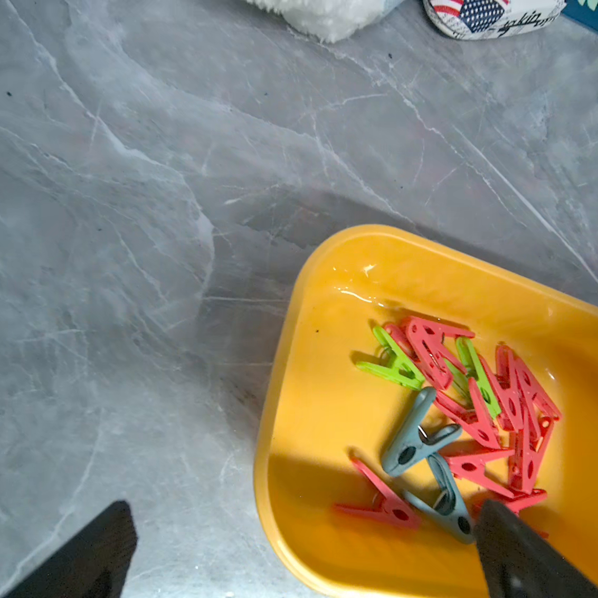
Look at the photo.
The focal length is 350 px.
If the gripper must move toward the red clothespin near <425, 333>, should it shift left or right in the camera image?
right
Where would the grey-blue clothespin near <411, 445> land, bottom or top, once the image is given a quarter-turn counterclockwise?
top
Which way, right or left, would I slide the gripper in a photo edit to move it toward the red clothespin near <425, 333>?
right
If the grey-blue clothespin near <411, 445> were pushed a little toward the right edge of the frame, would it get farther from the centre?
yes
